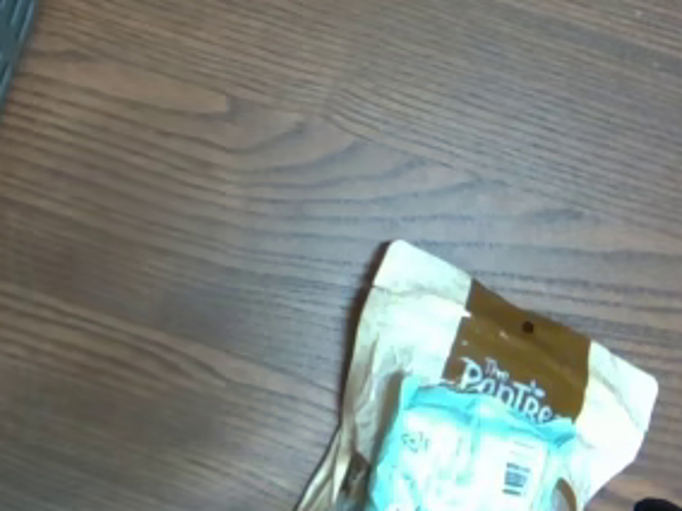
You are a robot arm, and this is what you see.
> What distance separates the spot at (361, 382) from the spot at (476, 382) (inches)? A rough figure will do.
2
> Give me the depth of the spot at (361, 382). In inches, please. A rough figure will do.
15
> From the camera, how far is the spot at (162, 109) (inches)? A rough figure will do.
15
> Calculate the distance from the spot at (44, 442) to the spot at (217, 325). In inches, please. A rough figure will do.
4
